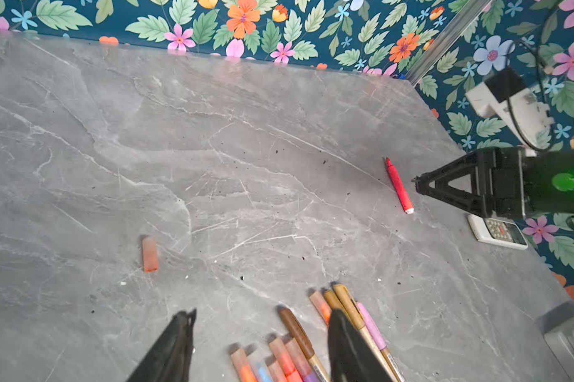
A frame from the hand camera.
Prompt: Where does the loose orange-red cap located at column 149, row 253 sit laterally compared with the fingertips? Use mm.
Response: 136 mm to the left

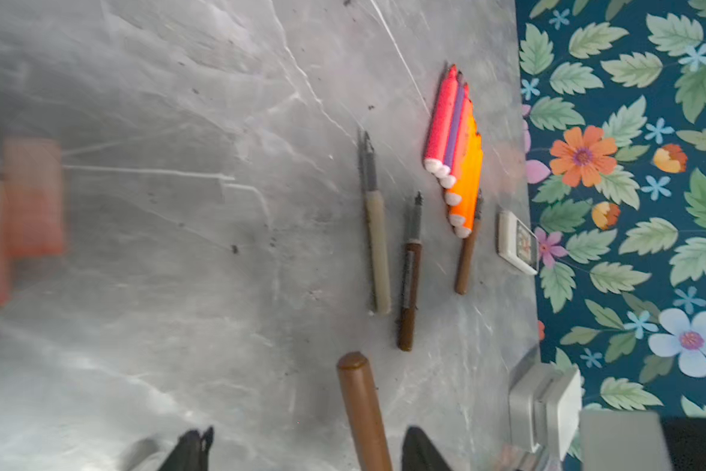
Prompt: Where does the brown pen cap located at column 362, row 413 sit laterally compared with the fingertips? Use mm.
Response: 20 mm to the right

